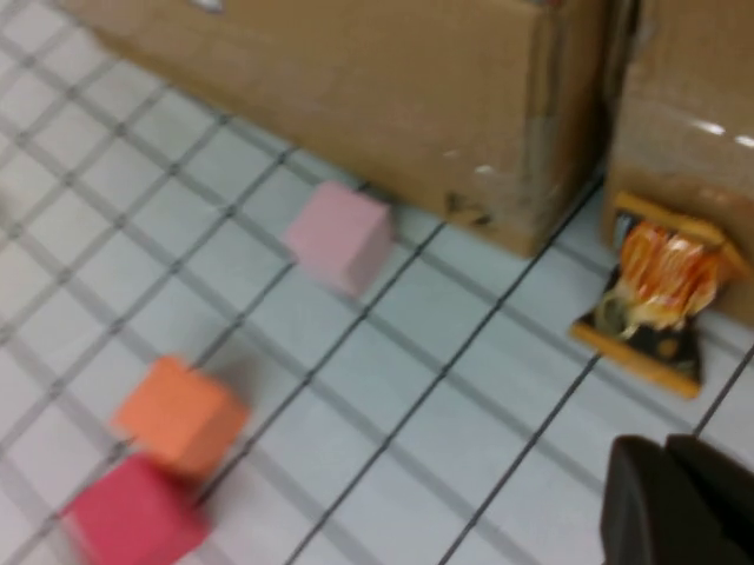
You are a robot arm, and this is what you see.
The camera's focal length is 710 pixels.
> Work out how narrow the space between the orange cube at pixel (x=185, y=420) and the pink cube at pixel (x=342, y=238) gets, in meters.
0.065
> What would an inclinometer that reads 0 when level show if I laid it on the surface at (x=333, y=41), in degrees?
89
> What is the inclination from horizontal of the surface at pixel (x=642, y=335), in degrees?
65
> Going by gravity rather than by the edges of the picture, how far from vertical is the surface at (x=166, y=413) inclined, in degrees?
87
